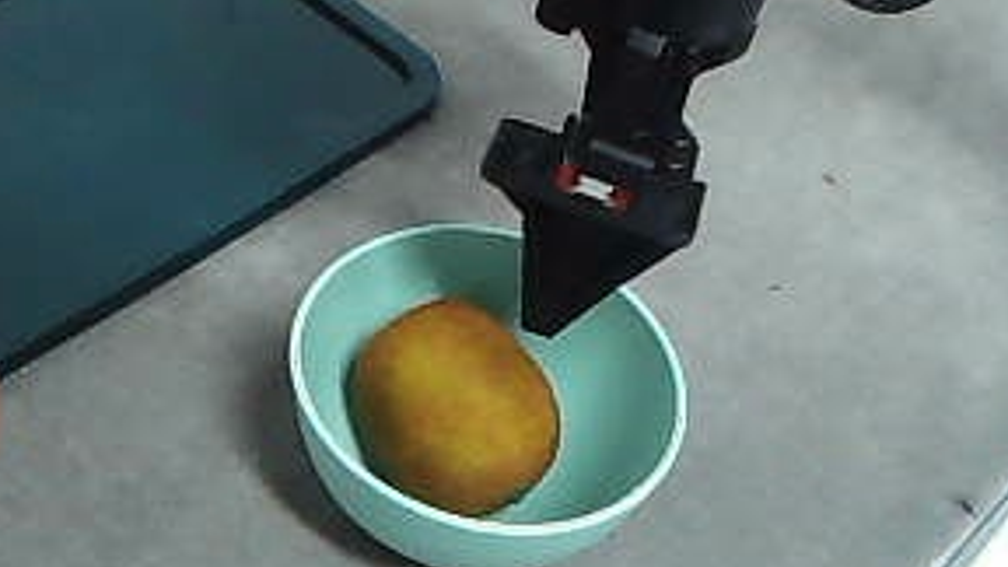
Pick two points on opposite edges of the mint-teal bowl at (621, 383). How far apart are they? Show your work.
Actual size ≈ 11.8 cm
Edge pixels: (296, 312), (649, 489)
Size in the image = √((649 - 296)² + (489 - 312)²) = 395 px
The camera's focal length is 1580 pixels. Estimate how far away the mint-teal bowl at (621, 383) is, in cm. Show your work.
Depth = focal length · actual size / size in the image = 1580 · 11.8 / 395 = 47.2 cm
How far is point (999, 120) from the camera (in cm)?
68.9
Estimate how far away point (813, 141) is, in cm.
65.8
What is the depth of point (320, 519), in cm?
49.3
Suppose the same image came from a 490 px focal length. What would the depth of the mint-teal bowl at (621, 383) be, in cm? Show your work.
Depth = focal length · actual size / size in the image = 490 · 11.8 / 395 = 14.6 cm
